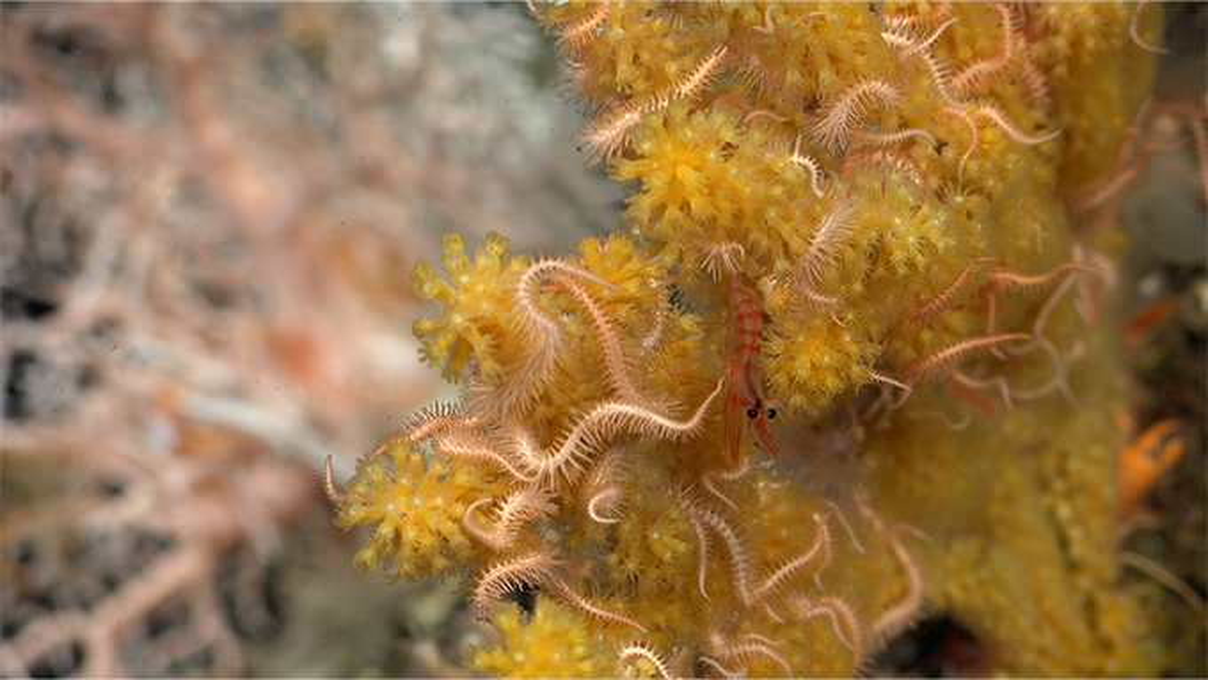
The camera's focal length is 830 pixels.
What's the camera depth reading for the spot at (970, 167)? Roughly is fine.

15 cm

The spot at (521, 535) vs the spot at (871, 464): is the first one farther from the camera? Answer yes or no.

no

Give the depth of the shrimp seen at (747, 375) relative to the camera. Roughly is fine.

14 cm

